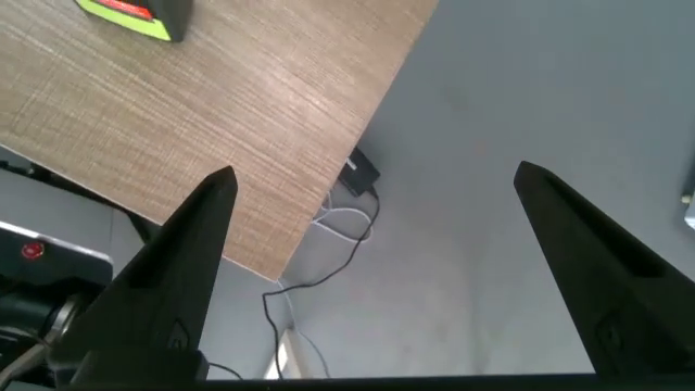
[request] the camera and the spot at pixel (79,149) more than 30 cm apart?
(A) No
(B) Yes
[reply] A
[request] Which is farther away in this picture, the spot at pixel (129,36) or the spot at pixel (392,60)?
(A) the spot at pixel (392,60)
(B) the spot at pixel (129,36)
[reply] A
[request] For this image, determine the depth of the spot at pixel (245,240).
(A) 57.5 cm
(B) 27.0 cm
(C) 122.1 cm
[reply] B
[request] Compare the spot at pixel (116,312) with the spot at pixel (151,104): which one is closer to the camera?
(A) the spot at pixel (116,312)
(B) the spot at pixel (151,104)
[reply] A
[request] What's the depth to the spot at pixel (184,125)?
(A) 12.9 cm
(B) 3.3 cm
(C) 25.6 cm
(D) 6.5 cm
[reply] C
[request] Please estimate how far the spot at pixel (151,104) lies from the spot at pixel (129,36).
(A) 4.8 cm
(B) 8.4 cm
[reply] A
